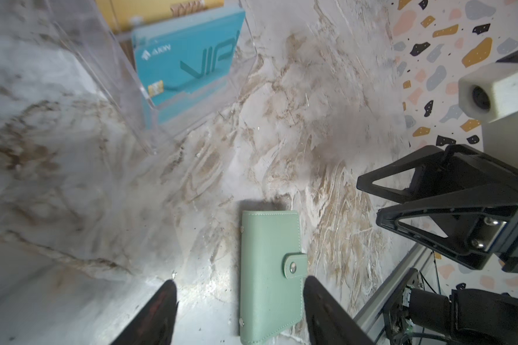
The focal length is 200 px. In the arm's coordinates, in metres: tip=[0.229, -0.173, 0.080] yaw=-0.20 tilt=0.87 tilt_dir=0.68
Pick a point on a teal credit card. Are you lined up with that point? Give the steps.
Teal credit card: at (183, 49)
Spot straight below the gripper: (178, 263)
Offset right in the picture: about -0.023 m, ignoring height (the point only appears right of the landing spot because of the viewpoint)
Offset up in the picture: about 0.127 m
Picture right, in the arm's axes = (cos(yaw), sin(yaw)) = (cos(-0.20), sin(-0.20)) = (0.980, -0.199)
Picture up, in the arm's axes = (-sin(yaw), cos(yaw)) = (0.199, 0.980)
Move = offset right * picture right + offset up * picture up = -0.023 * (0.980, -0.199) + 0.127 * (0.199, 0.980) = (0.003, 0.129) m
New position = tip + move = (0.229, -0.173) + (0.003, 0.129) = (0.232, -0.044) m
Length of the move = sqrt(0.003^2 + 0.129^2) = 0.129 m
Lined up (within 0.02 m)? 0.129 >= 0.02, so no
